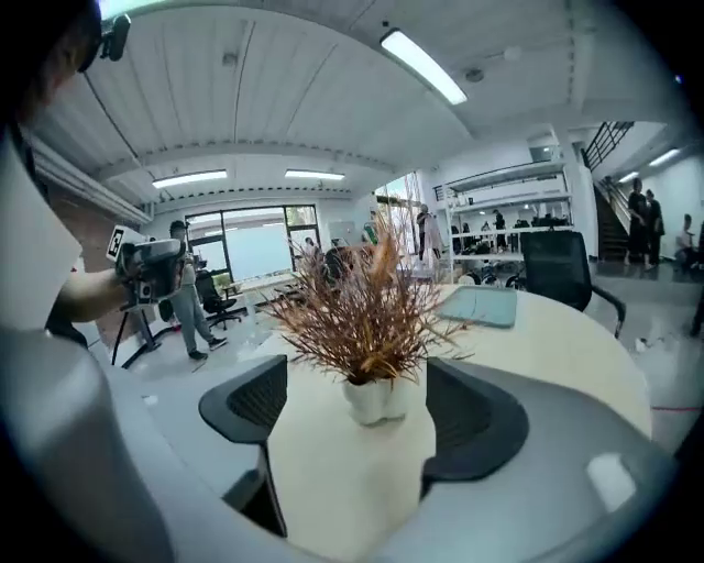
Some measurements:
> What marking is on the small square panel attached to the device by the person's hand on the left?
A black and white square pattern
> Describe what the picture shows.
A fisheye view shows a dried, twiggy brown plant in a white pot on a pale table, with black-backed chairs, shelves and several people around the room.
> depth of the tray near [482, 306]
Approximately 0.47 m
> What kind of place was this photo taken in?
It is a large indoor workspace with white ceilings, long lights and big windows.
